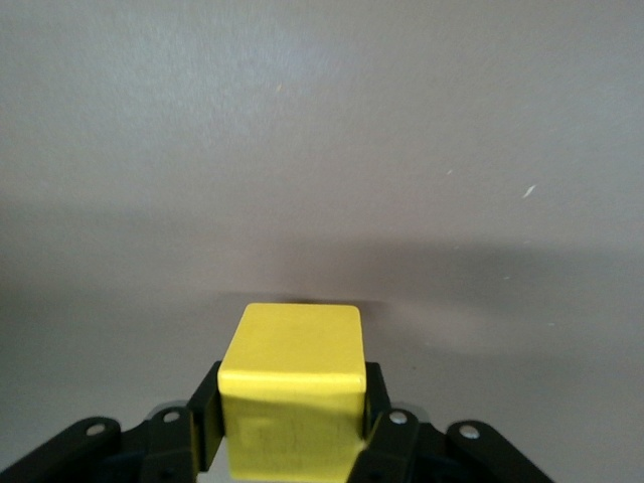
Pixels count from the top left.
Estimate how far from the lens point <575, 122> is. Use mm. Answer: It's 179 mm away.
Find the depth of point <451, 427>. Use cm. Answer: The camera is 11.0 cm from point <451, 427>.
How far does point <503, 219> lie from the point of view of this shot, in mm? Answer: The camera is 189 mm from point <503, 219>.
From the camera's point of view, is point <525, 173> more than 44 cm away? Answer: no
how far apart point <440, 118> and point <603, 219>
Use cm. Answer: Somewhere around 9.3 cm.
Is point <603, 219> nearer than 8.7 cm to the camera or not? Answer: no
